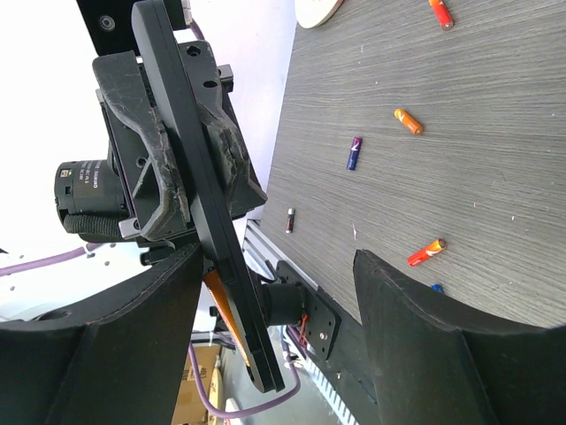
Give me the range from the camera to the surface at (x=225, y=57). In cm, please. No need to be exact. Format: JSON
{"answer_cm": 68}
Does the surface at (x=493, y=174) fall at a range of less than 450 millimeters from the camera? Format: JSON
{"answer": true}
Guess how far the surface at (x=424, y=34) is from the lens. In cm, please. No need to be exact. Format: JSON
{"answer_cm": 36}
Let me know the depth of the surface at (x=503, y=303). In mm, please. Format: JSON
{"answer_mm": 264}
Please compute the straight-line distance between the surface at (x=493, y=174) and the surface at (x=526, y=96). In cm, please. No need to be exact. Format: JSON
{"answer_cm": 6}
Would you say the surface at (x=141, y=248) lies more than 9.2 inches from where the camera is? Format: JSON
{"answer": true}
